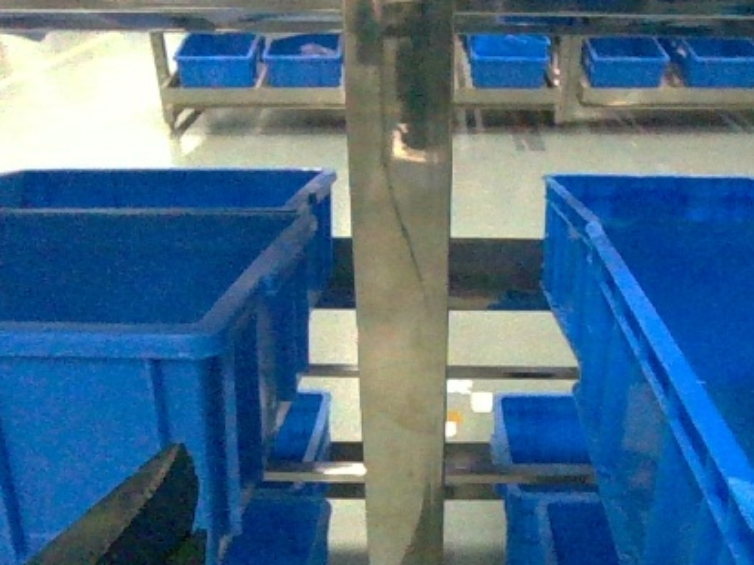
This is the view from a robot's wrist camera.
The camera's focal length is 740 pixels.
Q1. camera to the blue crate at (29, 351) distance pls
1. 45 inches
2. 27 inches
3. 75 inches
4. 16 inches
A1. 4

Q2. State the lateral offset of the blue crate at (29, 351) with respect to the gripper tips.
1. 9 inches to the right
2. 9 inches to the left
A2. 2

